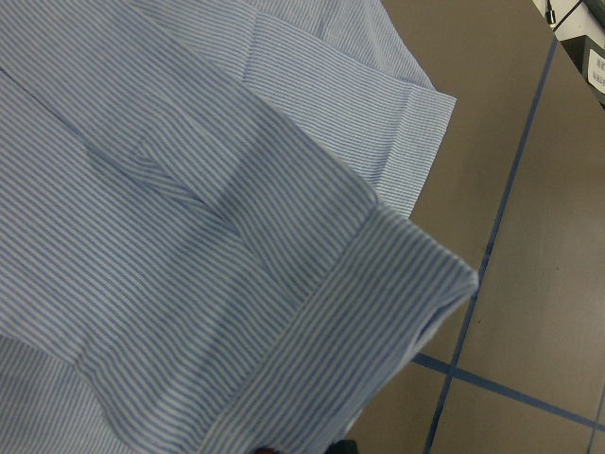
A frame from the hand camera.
The surface at column 94, row 270 lies at roughly 228 millimetres from the camera.
The surface at column 436, row 373 lies at roughly 422 millimetres from the camera.
The surface at column 536, row 94 lies at roughly 496 millimetres from the camera.
